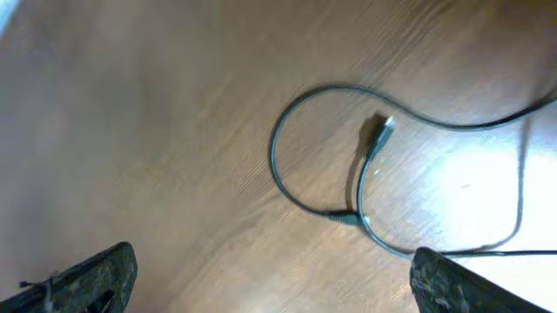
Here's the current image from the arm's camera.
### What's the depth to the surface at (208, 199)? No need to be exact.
roughly 360 mm

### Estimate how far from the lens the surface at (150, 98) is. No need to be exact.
roughly 354 mm

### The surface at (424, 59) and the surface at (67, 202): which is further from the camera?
the surface at (67, 202)

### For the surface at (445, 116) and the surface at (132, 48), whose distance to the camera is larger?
the surface at (132, 48)

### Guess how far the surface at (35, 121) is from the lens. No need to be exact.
roughly 387 mm

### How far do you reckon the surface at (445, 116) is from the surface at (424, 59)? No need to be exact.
roughly 65 mm

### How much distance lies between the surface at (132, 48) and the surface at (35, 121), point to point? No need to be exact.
roughly 181 mm

